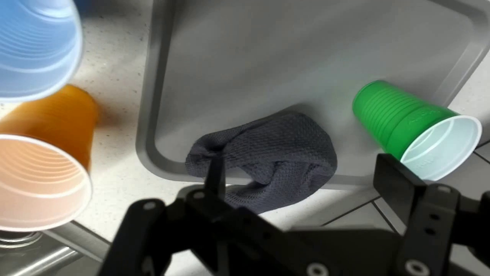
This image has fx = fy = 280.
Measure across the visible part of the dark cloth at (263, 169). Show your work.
Physical span ≈ 11.8 cm
Edges: (250, 122), (274, 209)
Apparent span = √((274 − 250)² + (209 − 122)²) = 90 px
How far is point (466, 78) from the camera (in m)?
0.386
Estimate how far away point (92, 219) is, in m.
0.388
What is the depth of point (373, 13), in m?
0.313
